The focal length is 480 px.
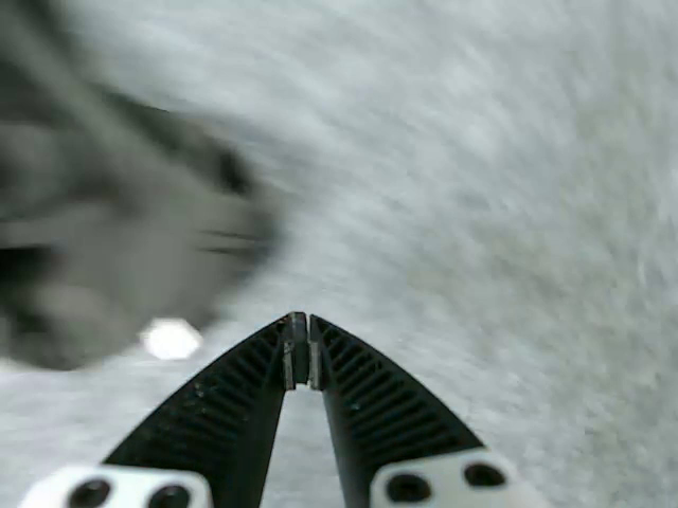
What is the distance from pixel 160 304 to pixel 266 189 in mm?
57

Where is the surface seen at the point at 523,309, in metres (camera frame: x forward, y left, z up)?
(0.182, -0.074, -0.023)

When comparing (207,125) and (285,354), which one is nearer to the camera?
(285,354)

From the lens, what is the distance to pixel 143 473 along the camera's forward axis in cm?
7.6

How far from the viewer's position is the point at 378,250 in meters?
0.175

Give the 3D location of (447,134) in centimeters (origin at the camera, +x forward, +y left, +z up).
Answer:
(16.6, -4.2, 3.9)

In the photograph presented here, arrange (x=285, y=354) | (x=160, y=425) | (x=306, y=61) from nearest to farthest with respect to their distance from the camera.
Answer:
(x=160, y=425)
(x=285, y=354)
(x=306, y=61)

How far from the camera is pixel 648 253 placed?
0.180 meters

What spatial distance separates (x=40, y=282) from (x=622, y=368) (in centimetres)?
22.1

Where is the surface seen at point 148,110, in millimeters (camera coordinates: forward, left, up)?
(160, 59, 46)

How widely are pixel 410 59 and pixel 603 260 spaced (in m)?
0.102

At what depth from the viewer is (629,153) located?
171mm

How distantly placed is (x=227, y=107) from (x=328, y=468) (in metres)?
0.141

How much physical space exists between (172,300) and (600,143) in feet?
0.531

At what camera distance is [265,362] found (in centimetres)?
11.1

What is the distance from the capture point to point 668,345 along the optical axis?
0.617 feet

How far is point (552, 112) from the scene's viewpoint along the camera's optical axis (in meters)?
0.166

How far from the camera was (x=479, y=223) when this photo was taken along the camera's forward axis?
0.174 m

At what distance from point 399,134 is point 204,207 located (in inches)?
2.84

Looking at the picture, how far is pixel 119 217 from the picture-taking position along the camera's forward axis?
16.8cm

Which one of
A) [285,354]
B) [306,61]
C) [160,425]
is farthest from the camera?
[306,61]

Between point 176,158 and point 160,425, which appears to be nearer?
point 160,425

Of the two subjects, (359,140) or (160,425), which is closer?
(160,425)
